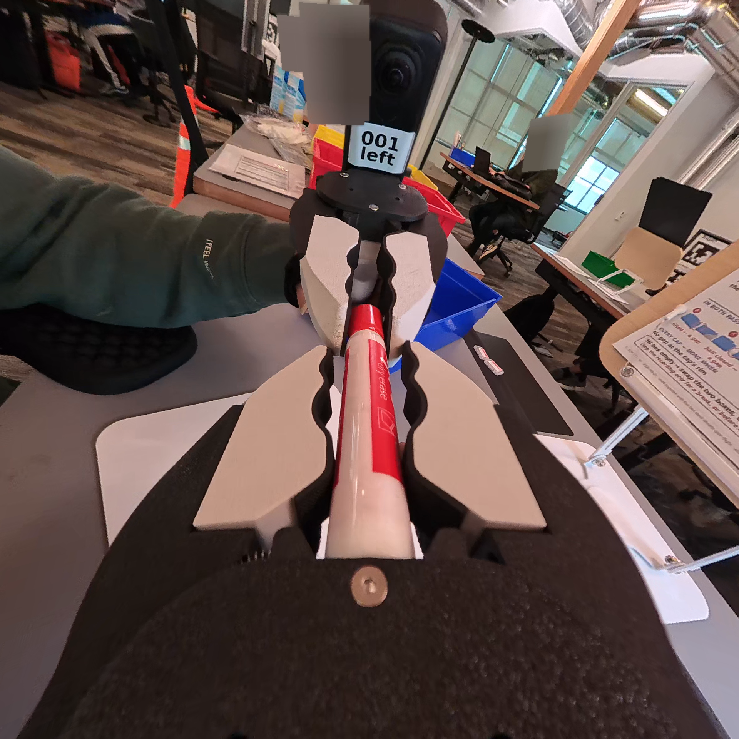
Please tell me the depth of the surface at (62,286) as seen from the camera. A rough figure will do.

27 centimetres

Please tell me the depth of the surface at (291,444) as seen from the camera. A rough figure will do.

8 centimetres

Please tell me the depth of the surface at (93,45) as seen from the camera. A rough figure will do.

291 centimetres

Please tell me the depth of the surface at (288,101) as seen from the camera. A rough figure will do.

129 centimetres

Please tell me the depth of the surface at (179,646) as seen from the camera. A rough figure will do.

4 centimetres

Please tell me the depth of the surface at (515,428) as seen from the camera. A rough figure will do.

8 centimetres

Give me the depth of the surface at (590,407). A rough figure will do.

224 centimetres

How far off is the surface at (93,45) from the surface at (291,444)? A rough figure will do.

490 centimetres

